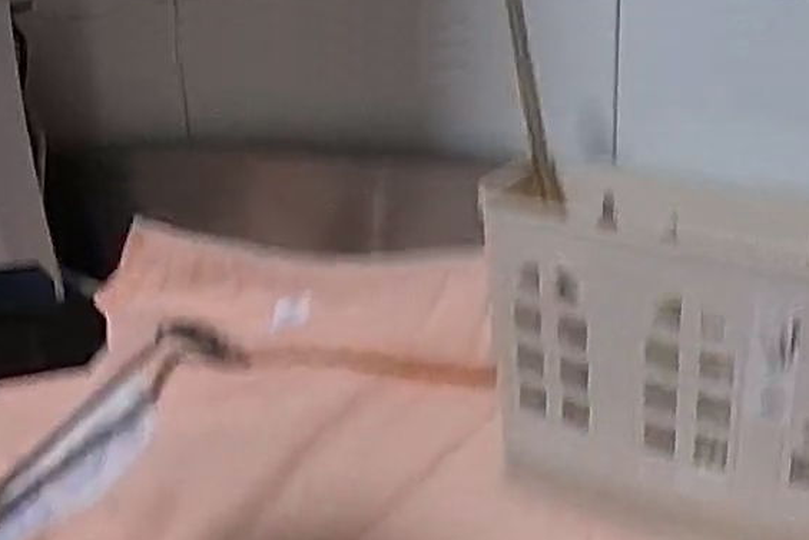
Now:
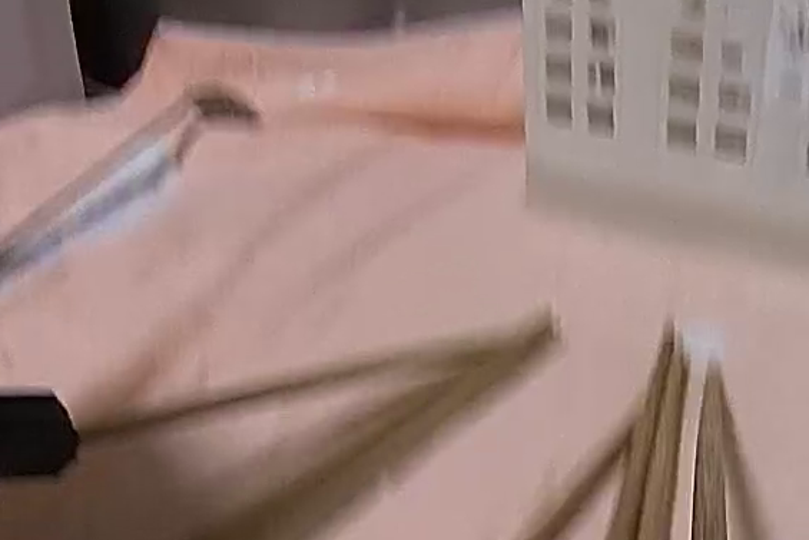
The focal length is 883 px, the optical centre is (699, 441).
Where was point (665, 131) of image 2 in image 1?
[642, 434]
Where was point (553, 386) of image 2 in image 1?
out of view
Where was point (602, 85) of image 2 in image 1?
[575, 383]
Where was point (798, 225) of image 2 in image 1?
[782, 530]
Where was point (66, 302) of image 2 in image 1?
out of view
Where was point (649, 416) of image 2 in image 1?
out of view
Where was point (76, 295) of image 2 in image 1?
out of view
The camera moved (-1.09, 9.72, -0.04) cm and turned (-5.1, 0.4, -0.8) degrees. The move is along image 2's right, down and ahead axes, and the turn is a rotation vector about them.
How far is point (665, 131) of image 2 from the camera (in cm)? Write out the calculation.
In image 1: (642, 434)
Lens distortion: too large to triangulate
Estimated depth ≈ 36.0 cm
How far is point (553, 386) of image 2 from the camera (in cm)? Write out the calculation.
In image 1: out of view, so can't triangulate
Estimated depth ≈ 30.2 cm
